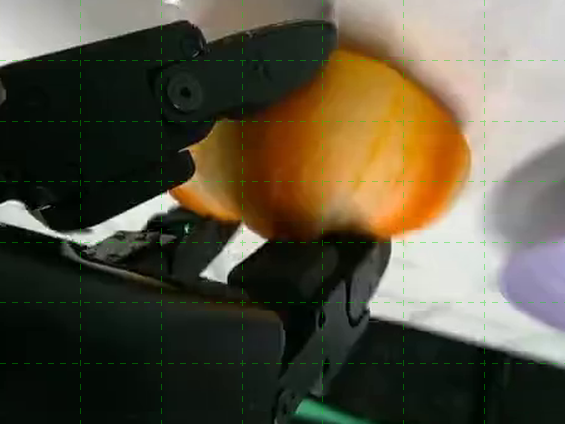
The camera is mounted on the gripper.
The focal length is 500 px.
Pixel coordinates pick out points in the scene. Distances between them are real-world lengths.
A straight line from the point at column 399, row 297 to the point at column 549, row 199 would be 20.5 cm long.
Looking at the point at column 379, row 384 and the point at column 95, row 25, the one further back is the point at column 379, row 384.
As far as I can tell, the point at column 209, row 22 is 13.9 cm from the camera.
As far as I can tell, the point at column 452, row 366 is 68.3 cm from the camera.
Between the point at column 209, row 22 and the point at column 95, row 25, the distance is 4.2 cm.
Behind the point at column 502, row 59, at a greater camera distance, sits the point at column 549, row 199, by 5.7 cm.
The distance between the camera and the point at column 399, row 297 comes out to 37.1 cm.
